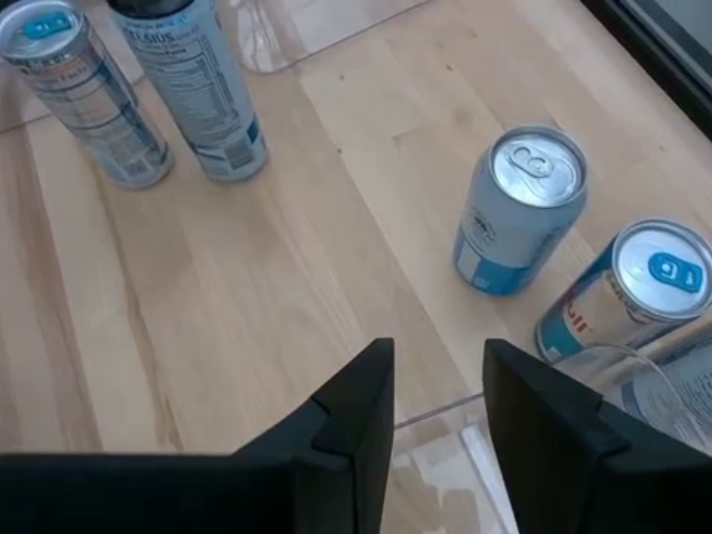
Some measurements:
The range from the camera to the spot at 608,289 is 220 mm.
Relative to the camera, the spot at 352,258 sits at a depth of 371 mm.
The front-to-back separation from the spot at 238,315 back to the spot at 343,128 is 67 mm.
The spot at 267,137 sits 424 mm from the camera.
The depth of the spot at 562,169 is 252 mm.
